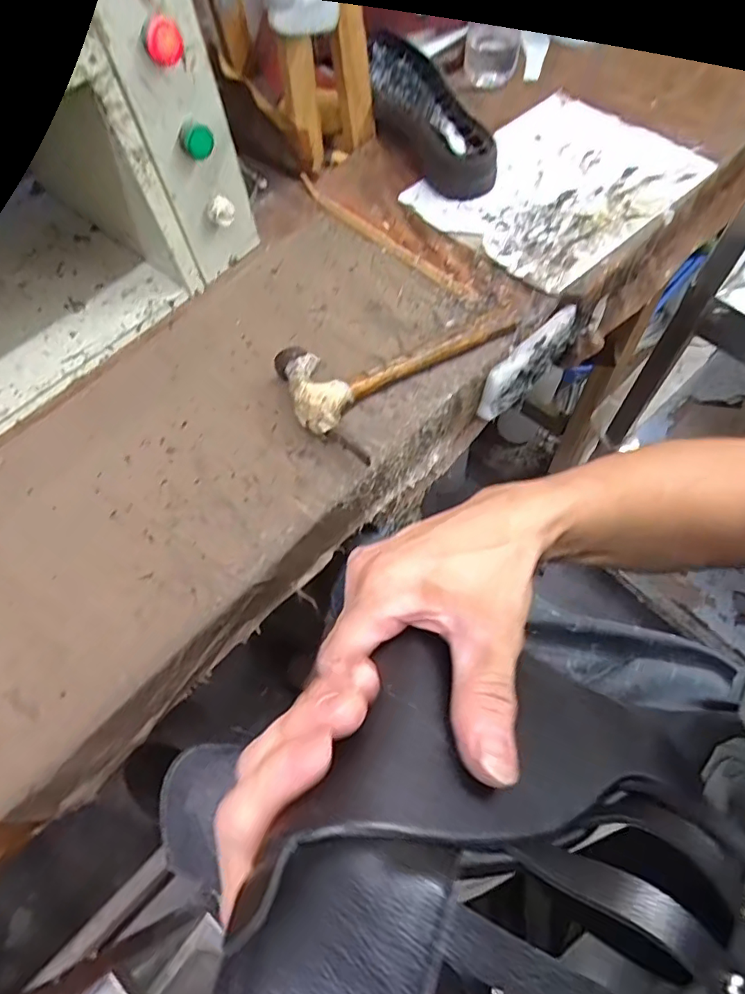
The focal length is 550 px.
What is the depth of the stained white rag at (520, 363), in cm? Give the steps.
Edge pixels: (476, 414), (576, 314)
Physical span ≈ 15.0 cm
Apparent span = √((576 − 476)² + (414 − 314)²) = 141 px
Distance from the camera = focal length × physical span ÷ apparent span = 550 × 15.0 ÷ 141 = 58.5 cm
